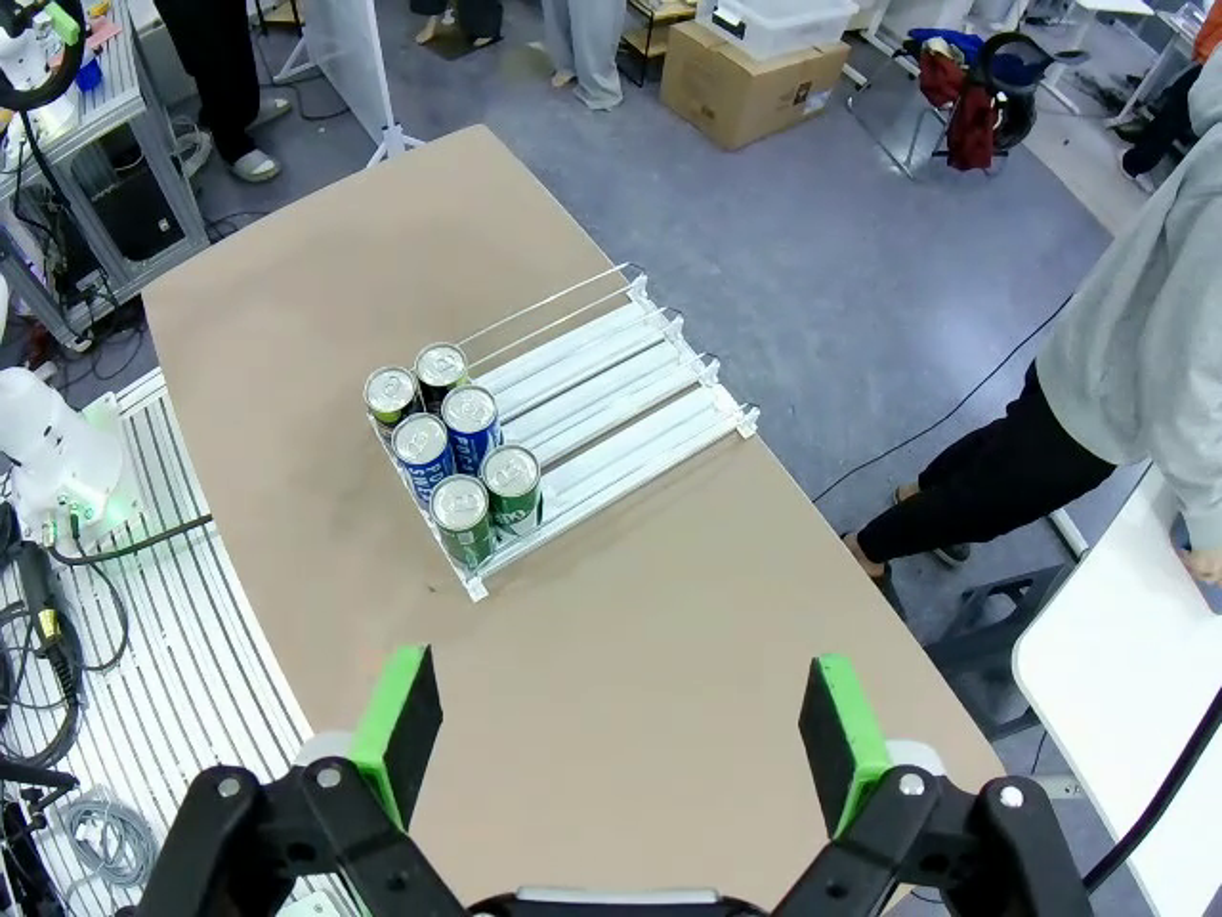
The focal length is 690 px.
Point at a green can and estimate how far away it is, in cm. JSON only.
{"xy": [510, 476], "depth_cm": 60.3}
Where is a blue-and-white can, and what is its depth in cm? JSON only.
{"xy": [468, 409], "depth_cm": 62.6}
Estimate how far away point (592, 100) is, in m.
2.239
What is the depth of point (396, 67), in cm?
233.8
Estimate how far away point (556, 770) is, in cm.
63.6
